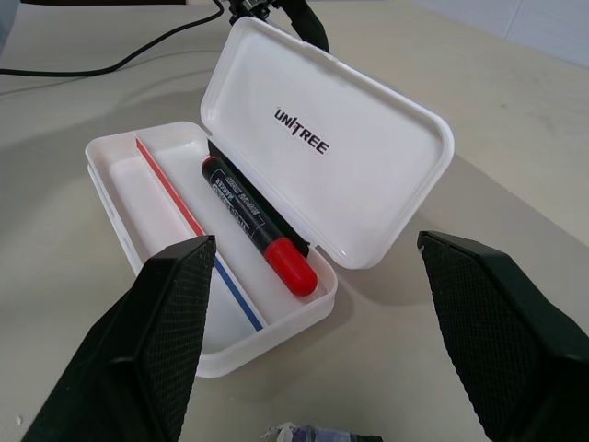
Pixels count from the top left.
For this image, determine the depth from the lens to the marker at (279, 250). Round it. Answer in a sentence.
From the lens, the marker at (279, 250) is about 0.18 m away.
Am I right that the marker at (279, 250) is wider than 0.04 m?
no
